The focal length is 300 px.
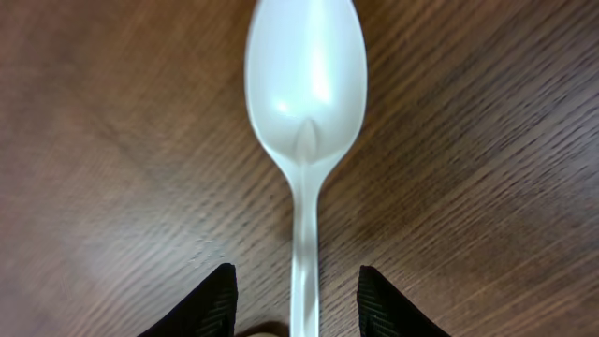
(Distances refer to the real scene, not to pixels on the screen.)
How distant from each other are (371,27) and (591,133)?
0.074m

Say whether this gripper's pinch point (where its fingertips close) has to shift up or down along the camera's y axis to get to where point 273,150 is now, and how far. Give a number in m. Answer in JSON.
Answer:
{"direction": "up", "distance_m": 0.041}

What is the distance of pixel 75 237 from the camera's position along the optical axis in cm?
13.1

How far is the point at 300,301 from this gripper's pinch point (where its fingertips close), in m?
0.028

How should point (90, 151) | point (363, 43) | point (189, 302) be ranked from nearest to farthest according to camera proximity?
point (189, 302) < point (363, 43) < point (90, 151)

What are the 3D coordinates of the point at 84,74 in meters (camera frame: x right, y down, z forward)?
(-0.082, -0.036, 0.116)

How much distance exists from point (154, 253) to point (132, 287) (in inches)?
0.85

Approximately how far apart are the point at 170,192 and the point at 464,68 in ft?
0.370

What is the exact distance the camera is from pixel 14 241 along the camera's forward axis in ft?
0.451

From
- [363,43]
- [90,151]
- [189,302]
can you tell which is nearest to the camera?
[189,302]

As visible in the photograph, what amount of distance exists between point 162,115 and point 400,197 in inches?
3.61

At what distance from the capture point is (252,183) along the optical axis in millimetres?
113

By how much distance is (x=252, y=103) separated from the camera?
0.100 metres

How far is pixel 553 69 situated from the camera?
0.296ft

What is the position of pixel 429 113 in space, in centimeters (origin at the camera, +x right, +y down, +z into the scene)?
(4.3, -1.7, 9.8)

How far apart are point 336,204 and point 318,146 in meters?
0.023

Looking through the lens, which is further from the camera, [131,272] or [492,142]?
[131,272]

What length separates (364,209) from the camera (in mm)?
108

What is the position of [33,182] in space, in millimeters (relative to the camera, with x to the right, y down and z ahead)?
(-114, 6, 130)

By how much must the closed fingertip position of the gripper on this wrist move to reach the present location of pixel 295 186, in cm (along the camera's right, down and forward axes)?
(0.0, -2.8, 1.1)

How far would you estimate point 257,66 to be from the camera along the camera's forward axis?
9.7 cm

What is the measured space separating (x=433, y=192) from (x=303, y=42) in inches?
2.56

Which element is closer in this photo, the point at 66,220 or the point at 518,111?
the point at 518,111

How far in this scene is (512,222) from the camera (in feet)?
0.329

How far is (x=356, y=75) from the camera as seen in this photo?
95 mm

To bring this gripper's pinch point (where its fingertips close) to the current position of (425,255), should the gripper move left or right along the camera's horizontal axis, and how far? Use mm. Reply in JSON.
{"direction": "right", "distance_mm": 46}

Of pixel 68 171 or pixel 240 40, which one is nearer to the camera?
pixel 240 40
